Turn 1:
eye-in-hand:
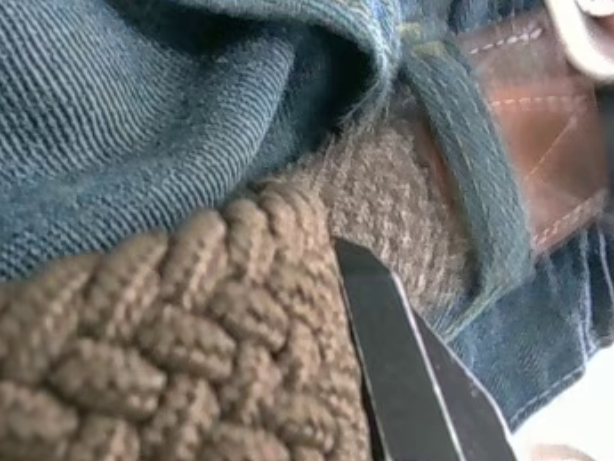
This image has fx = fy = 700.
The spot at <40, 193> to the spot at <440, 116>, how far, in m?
0.062
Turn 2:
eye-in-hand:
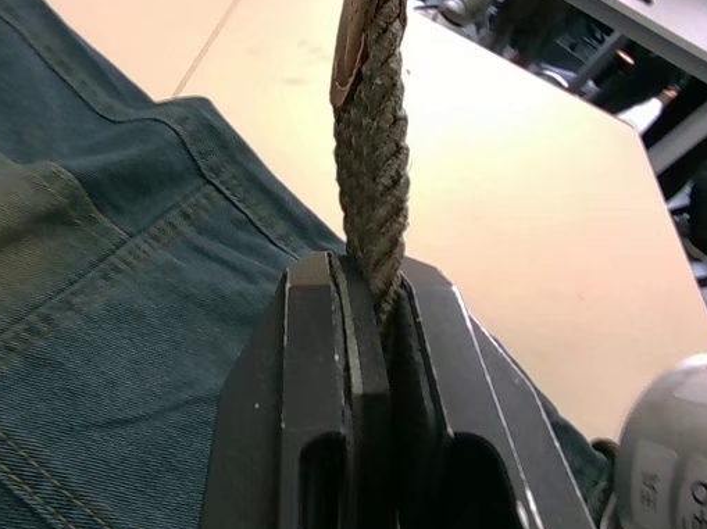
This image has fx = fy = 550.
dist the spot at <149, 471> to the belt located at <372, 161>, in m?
0.154
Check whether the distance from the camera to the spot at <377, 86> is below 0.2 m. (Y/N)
Y
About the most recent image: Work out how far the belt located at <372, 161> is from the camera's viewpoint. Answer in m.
0.079
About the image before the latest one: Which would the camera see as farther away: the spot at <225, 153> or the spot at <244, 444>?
spot at <225, 153>
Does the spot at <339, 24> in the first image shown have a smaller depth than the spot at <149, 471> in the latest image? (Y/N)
Y
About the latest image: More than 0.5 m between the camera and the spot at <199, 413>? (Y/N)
N
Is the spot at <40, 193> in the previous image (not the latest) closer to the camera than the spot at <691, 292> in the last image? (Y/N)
Y
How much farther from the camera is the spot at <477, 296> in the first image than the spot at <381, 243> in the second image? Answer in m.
0.041
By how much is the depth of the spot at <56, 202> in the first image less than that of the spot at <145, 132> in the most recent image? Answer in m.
0.204
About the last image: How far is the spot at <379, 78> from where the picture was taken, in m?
0.080
